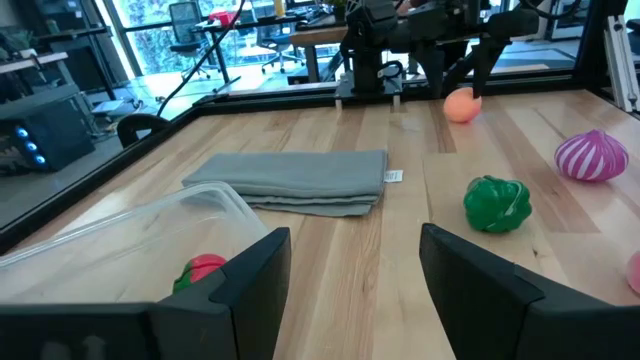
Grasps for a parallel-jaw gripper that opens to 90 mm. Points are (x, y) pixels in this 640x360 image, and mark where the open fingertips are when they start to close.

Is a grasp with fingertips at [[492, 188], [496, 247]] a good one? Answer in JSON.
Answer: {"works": true}

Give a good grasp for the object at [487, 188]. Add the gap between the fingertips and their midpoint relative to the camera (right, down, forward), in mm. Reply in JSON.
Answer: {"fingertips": [[449, 211], [543, 227]], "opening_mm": 74, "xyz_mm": [149, 31, 281]}

